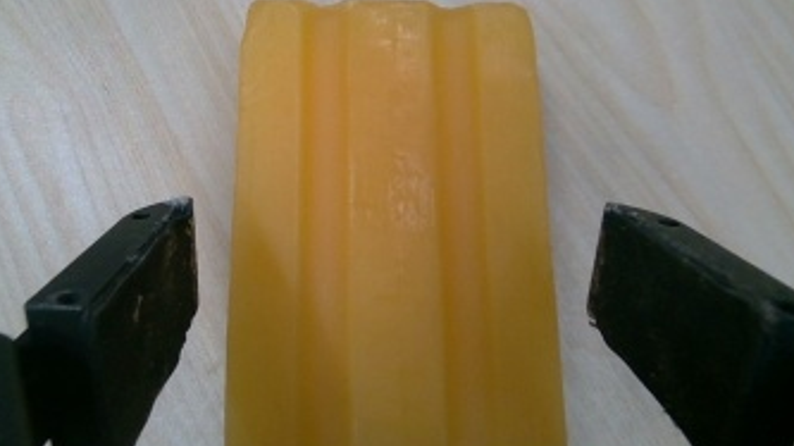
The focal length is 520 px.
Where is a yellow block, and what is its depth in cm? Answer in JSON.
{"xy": [399, 249], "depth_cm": 11.3}
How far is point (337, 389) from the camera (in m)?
0.107
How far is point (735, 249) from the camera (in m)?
0.144
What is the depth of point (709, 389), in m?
0.068
